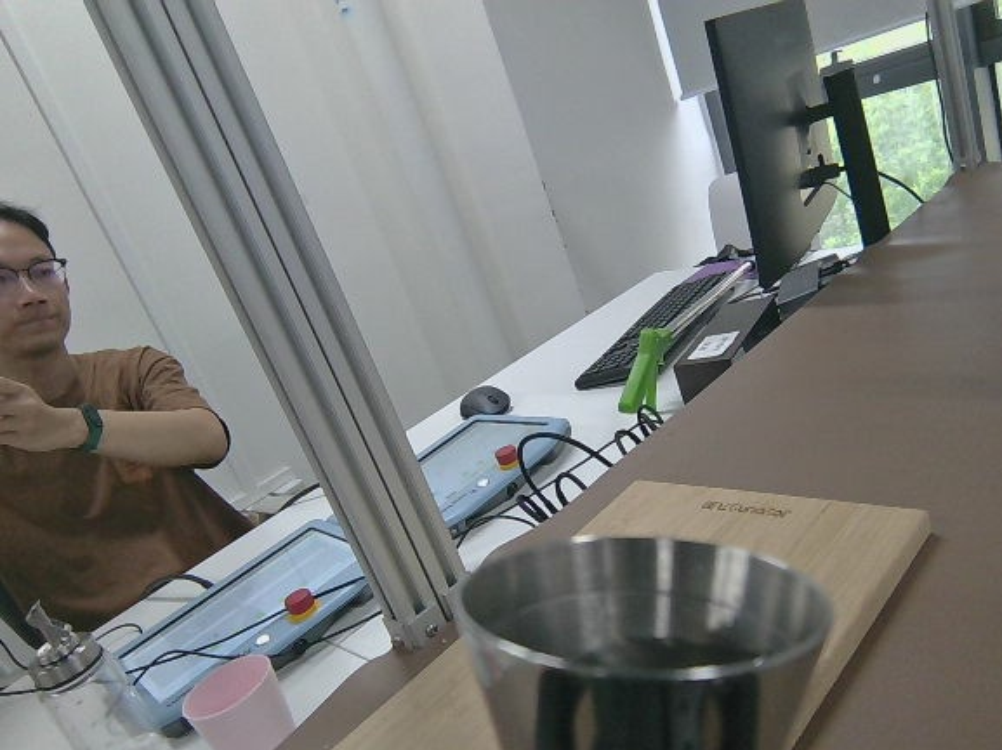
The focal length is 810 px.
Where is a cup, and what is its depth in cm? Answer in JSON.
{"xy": [650, 632], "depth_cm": 18.4}
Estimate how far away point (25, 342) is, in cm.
126.8
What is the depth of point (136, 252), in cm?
227.9
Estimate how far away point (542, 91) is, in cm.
238.4
